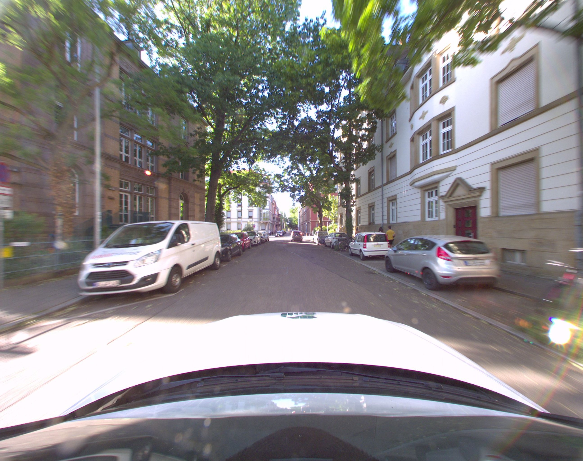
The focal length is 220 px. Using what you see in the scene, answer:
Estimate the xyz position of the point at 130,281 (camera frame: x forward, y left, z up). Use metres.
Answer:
(4.90, 3.72, -1.17)

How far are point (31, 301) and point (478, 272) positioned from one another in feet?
34.4

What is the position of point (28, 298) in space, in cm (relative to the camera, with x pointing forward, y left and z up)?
(507, 622, -159)

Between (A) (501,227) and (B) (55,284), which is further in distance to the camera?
(A) (501,227)

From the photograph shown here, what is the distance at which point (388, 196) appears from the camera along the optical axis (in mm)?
16574

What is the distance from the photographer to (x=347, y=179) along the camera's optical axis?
1656 centimetres

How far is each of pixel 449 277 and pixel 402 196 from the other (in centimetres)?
1020

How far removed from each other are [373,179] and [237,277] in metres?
17.1

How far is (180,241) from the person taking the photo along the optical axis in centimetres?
618

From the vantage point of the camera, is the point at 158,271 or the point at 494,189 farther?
the point at 494,189

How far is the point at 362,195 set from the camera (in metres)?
22.4

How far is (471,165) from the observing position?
29.6 ft

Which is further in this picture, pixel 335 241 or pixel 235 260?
pixel 335 241

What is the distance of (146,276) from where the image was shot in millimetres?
4974

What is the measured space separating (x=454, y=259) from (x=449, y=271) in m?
0.33

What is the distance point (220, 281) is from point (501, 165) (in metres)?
10.4

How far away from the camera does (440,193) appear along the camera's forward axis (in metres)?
10.9

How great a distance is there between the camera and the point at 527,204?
7080mm

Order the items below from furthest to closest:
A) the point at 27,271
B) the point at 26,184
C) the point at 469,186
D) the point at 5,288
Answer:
1. the point at 26,184
2. the point at 469,186
3. the point at 27,271
4. the point at 5,288

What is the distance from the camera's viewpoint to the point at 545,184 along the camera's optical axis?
644cm

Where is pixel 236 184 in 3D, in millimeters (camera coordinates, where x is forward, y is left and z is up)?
(28774, 7751, 5818)

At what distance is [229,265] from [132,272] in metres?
5.32

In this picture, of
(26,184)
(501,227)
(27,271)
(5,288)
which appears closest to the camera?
(5,288)
